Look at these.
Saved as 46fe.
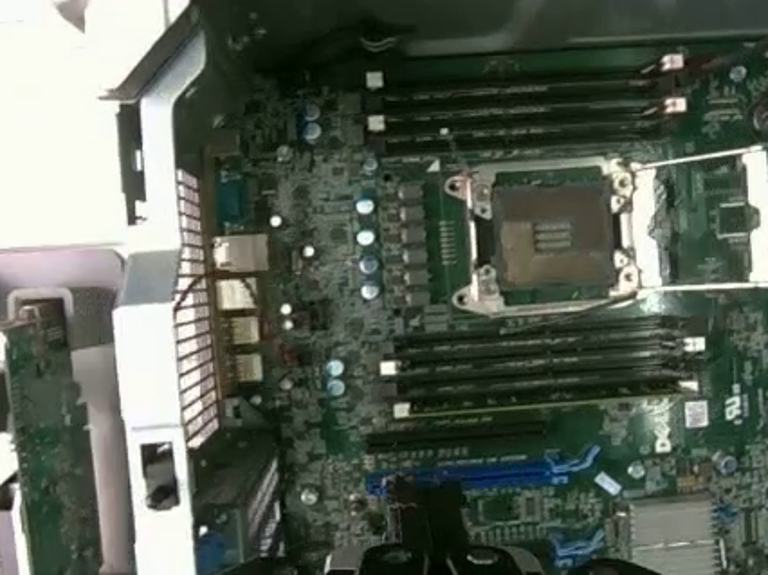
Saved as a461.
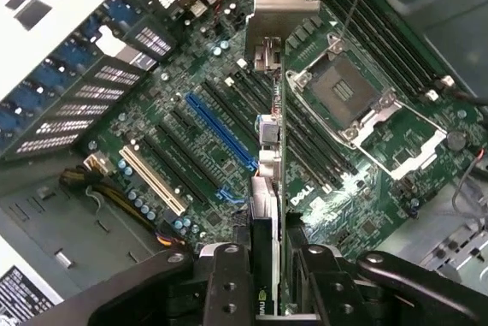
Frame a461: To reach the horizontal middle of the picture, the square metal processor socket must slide left.
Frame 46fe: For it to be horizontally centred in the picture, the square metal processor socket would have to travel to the left.
